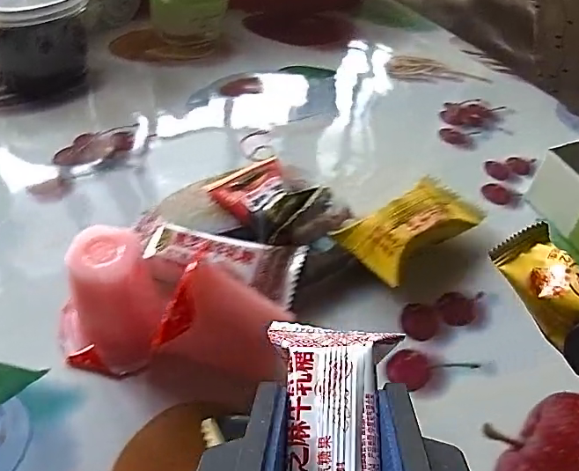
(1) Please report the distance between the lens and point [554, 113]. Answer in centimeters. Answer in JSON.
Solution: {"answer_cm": 38.3}
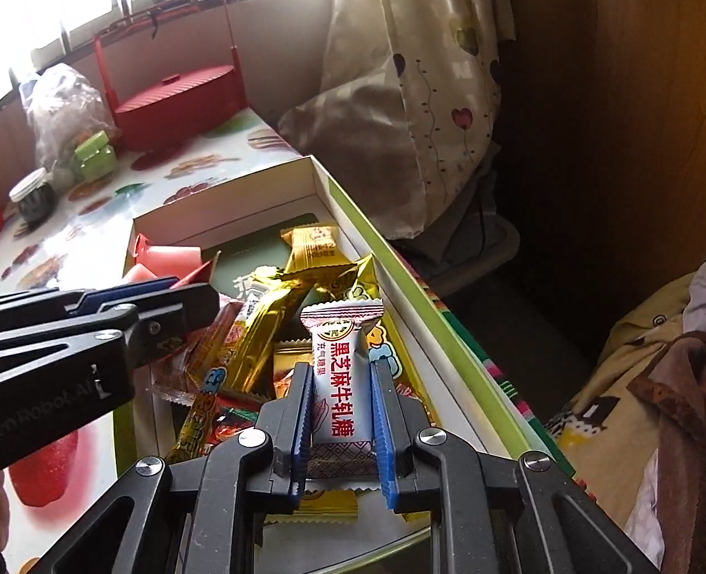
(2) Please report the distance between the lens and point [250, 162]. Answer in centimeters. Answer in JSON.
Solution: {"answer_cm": 32.3}
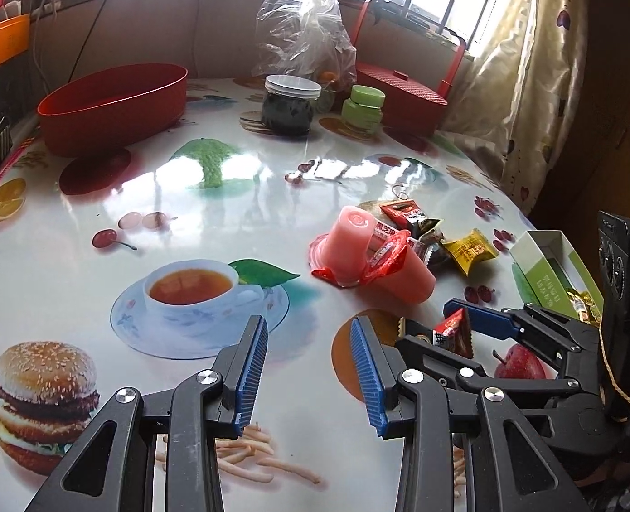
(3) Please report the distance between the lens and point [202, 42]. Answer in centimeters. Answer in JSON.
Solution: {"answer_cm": 37.7}
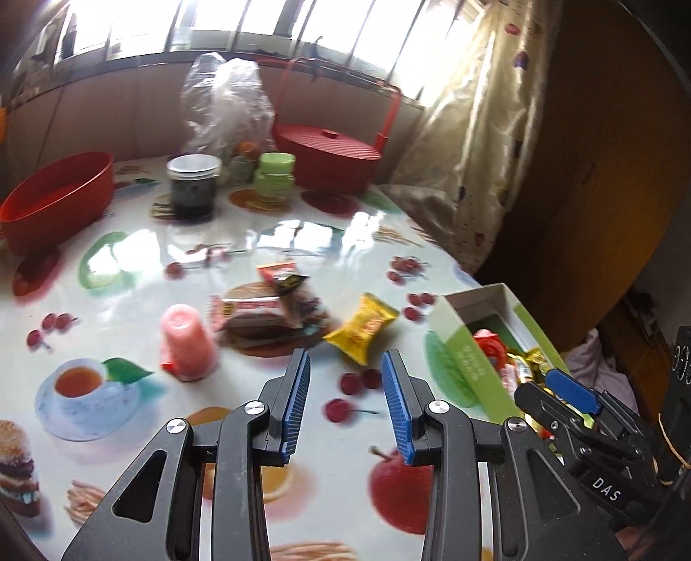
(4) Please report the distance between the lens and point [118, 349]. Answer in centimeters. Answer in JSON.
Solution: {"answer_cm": 14.6}
